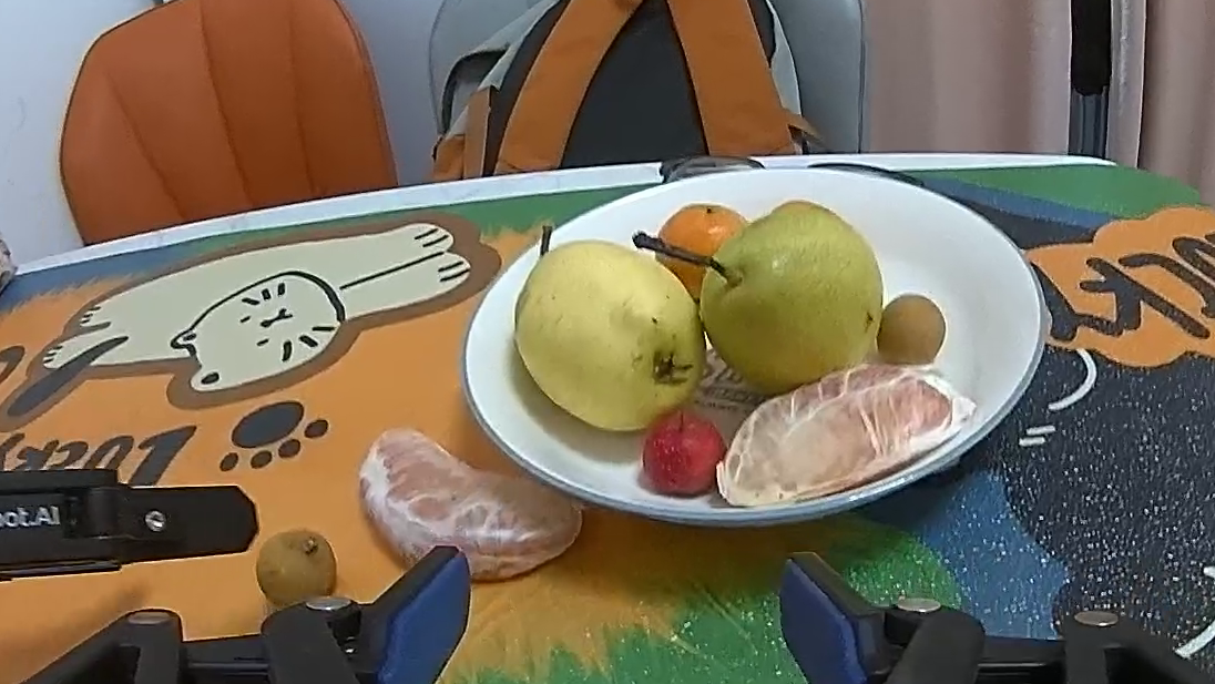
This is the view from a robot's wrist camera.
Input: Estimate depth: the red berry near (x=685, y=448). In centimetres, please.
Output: 25.2 cm.
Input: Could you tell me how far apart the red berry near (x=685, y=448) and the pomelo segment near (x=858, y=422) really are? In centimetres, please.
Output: 5.3 cm.
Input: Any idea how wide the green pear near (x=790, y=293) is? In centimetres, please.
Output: 5.9 cm.
